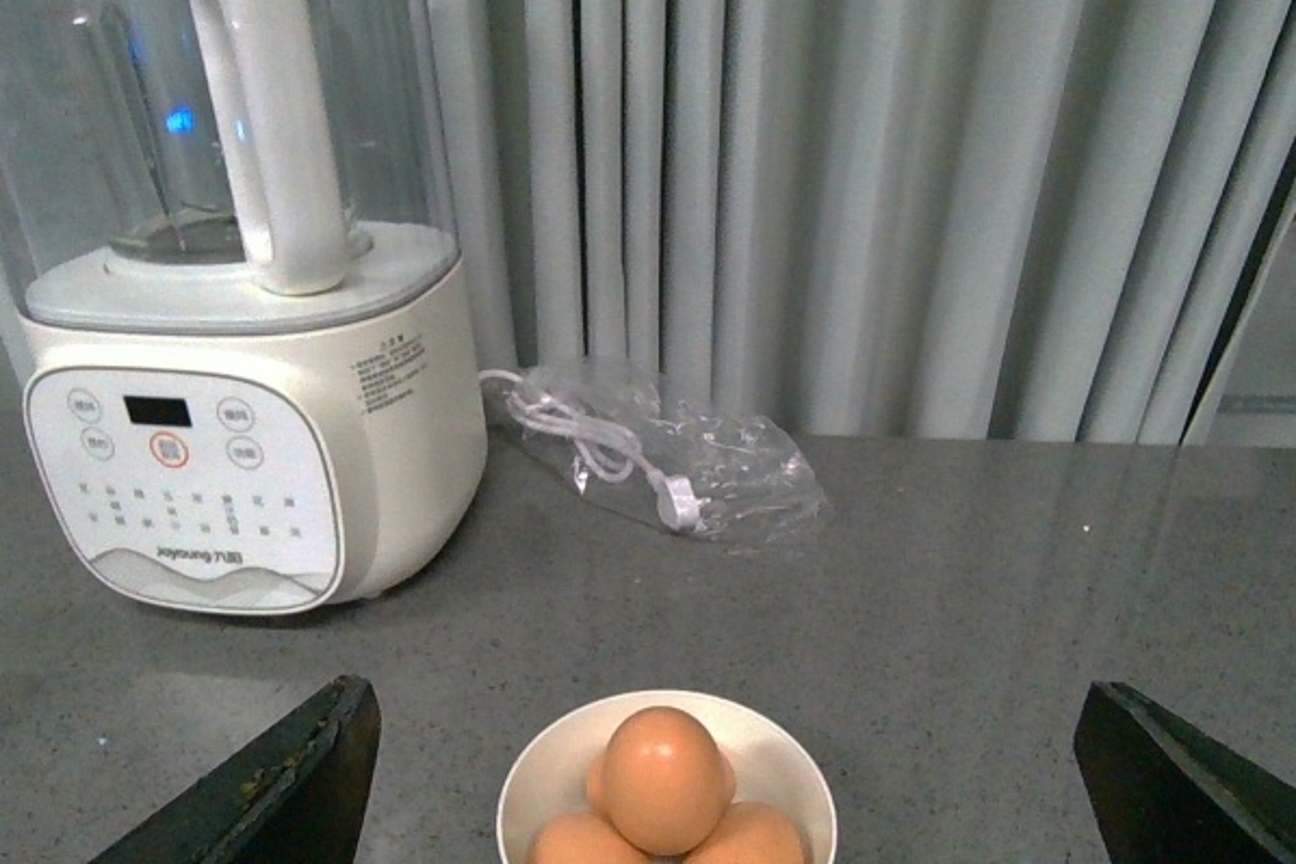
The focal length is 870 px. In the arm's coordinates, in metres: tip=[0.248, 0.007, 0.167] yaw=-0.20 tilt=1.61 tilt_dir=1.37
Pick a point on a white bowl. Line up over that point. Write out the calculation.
White bowl: at (779, 776)
Going straight down, the gripper lands: below the image
Error right in the image ≈ 0.039 m
Error up in the image ≈ 0.166 m
Image right, in the arm's axes = (cos(yaw), sin(yaw)) = (cos(-0.20), sin(-0.20)) = (0.980, -0.199)
Image up, in the arm's axes = (-sin(yaw), cos(yaw)) = (0.199, 0.980)
Move = error right * image right + error up * image up = 0.039 * (0.980, -0.199) + 0.166 * (0.199, 0.980) = (0.071, 0.155) m
Target = tip + move = (0.248, 0.007) + (0.071, 0.155) = (0.319, 0.162) m
Length of the move = sqrt(0.071^2 + 0.155^2) = 0.170 m
Lined up before moving (within 0.02 m)? 0.170 >= 0.02, so no
